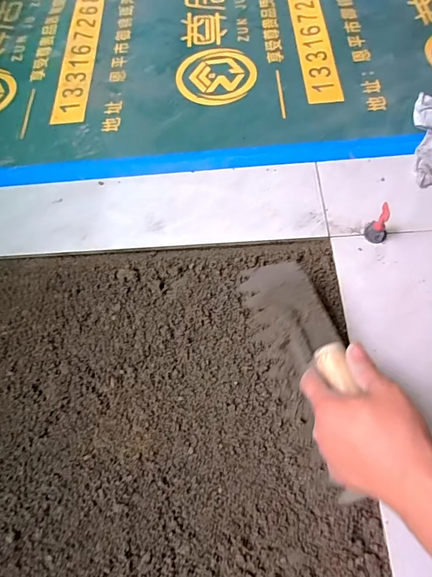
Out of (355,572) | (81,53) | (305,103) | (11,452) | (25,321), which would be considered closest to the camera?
(355,572)

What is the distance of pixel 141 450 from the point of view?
1.438ft

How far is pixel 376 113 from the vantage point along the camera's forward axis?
67.5 centimetres

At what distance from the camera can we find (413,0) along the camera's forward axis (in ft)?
2.697

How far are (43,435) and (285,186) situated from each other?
20.07 inches

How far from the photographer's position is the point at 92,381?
1.587 ft

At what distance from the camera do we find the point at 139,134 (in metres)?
0.686

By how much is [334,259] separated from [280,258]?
7.9 centimetres

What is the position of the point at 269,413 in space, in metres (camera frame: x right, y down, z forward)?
(0.067, 0.157, 0.445)

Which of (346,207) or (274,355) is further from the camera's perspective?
(346,207)

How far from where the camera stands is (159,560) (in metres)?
0.385

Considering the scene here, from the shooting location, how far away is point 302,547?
37.9 cm

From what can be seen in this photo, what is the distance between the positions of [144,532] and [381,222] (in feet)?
1.642

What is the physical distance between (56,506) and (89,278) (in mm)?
302

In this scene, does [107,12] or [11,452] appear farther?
[107,12]

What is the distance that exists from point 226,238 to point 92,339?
0.246m

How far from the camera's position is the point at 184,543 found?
15.37 inches

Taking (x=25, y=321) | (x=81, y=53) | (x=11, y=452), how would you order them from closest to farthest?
(x=11, y=452), (x=25, y=321), (x=81, y=53)

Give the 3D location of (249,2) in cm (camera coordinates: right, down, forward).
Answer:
(7.8, -64.7, 86.4)

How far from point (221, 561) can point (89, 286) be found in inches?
15.51

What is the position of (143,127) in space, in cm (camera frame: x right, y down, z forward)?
(-13.3, -29.6, 69.6)

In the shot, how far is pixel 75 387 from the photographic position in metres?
0.483

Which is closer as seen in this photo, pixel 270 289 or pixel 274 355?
pixel 274 355
